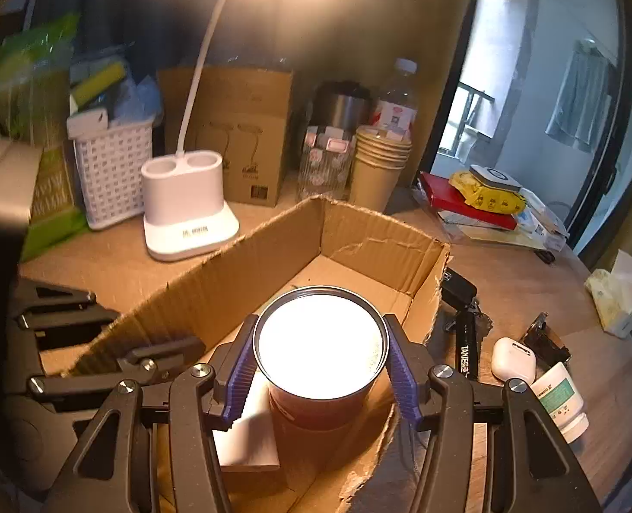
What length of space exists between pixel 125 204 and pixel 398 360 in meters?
0.32

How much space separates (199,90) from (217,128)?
53mm

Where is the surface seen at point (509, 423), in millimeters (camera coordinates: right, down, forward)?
(53, 47, 48)

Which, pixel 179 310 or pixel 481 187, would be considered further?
pixel 481 187

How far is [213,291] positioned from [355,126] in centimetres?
31.3

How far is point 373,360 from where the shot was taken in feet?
0.32

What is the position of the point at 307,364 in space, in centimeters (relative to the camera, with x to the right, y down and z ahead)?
(-0.3, 4.2, 9.7)

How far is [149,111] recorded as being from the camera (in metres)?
0.23

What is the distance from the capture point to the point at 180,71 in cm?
20.7

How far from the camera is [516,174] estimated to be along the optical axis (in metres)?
1.84

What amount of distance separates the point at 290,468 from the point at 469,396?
0.378 feet

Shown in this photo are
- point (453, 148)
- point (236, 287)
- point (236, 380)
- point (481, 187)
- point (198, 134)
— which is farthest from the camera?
point (453, 148)

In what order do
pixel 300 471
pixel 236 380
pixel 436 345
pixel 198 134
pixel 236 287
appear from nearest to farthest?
pixel 236 380 < pixel 300 471 < pixel 236 287 < pixel 436 345 < pixel 198 134

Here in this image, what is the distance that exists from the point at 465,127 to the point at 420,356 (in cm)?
242.3

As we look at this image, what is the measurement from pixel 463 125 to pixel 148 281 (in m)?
2.45

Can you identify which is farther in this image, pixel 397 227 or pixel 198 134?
pixel 198 134

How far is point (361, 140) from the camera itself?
11.71 inches

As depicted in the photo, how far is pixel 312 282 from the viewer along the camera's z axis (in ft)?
0.79

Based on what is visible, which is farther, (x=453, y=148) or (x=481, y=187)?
(x=453, y=148)

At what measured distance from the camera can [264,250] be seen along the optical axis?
0.19m

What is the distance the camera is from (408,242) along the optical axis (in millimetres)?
219

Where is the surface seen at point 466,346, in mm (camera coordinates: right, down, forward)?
(125, 76, 188)

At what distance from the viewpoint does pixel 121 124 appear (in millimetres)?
199
